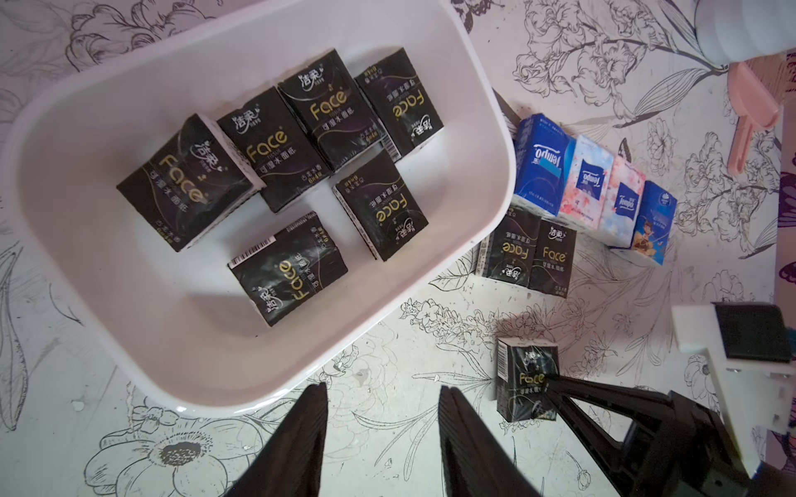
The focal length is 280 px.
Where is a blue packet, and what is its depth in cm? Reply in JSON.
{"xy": [543, 140], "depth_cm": 24.1}
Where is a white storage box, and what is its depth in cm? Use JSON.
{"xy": [164, 304], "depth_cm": 16.7}
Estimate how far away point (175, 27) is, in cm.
18.3
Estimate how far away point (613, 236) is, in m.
0.273
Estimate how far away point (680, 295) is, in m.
0.351
